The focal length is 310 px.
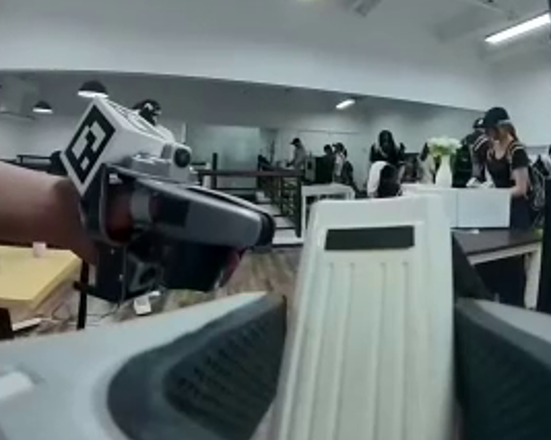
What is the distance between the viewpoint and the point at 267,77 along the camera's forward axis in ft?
14.83

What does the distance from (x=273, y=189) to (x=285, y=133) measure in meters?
1.02

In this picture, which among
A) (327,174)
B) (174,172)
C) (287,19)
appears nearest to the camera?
(174,172)

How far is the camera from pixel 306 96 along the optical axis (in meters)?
5.28

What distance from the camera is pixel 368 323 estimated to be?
8.8 cm

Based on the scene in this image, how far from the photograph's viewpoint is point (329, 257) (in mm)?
100

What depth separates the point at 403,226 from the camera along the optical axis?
0.09m

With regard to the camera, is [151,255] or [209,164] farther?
[209,164]

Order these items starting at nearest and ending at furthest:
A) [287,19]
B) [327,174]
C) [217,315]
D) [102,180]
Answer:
[217,315]
[102,180]
[287,19]
[327,174]

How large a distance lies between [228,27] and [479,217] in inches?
166.85

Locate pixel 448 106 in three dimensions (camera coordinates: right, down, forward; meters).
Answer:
(3.113, -2.009, 4.805)

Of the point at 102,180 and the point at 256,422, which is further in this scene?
the point at 102,180

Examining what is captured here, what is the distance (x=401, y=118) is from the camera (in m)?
5.09

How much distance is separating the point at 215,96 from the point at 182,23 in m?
1.42

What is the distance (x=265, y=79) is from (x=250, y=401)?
4942 millimetres

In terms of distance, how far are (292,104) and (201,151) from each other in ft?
6.02

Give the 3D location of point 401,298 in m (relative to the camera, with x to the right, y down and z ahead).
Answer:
(0.035, 0.024, 0.087)

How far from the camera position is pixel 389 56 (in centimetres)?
451.3

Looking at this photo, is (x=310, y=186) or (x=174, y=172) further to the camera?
(x=310, y=186)

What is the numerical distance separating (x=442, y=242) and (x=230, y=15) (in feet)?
16.57

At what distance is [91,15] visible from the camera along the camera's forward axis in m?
3.94

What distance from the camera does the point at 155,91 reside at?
5212mm

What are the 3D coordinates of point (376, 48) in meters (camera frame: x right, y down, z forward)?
(1.583, -2.828, 4.453)
